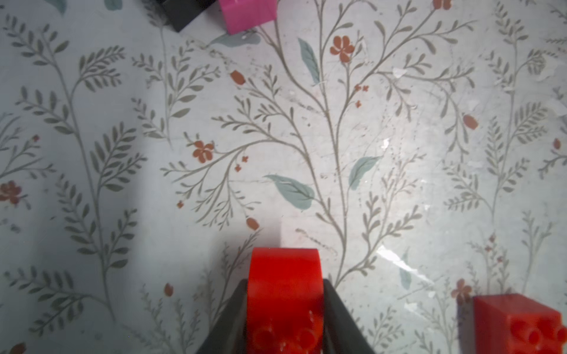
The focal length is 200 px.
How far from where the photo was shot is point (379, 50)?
0.128m

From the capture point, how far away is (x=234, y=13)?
0.111 metres

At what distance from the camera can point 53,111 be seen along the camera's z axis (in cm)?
11.9

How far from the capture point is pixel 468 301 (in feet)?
0.414

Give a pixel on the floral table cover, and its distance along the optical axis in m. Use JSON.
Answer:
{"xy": [383, 189], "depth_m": 0.126}

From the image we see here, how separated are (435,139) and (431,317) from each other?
10.6 centimetres

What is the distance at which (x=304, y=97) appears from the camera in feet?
0.411

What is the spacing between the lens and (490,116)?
0.425ft

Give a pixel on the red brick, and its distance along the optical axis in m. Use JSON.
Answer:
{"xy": [284, 291], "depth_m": 0.079}

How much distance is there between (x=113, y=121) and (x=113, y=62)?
0.034m

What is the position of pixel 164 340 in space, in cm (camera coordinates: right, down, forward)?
(-7.0, 9.2, 11.8)

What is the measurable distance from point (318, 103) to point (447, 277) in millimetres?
132

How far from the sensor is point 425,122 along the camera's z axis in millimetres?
128

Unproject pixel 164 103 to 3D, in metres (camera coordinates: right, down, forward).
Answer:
(-0.073, -0.042, 0.122)

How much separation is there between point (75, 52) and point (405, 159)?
0.699 ft

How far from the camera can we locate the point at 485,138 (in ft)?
0.424
